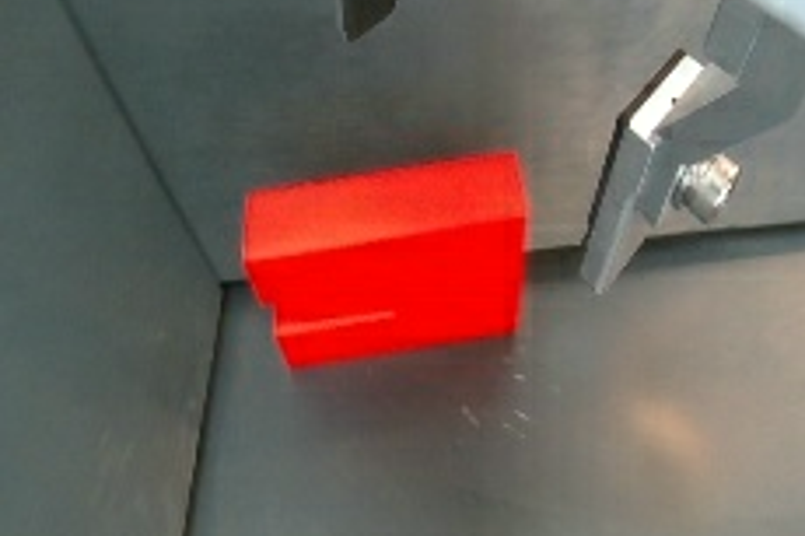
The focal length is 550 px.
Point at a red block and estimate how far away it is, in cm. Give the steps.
Pixel: (414, 257)
Endpoints: (252, 282), (522, 240)
Apparent size = sqrt((522 - 252)^2 + (282 - 240)^2) = 273 px
Actual size: about 9.9 cm
Distance from the camera = focal length * actual size / apparent size = 550 * 9.9 / 273 = 19.9 cm
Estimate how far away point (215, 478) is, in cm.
21.8
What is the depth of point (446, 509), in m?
0.209
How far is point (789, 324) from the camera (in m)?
0.237
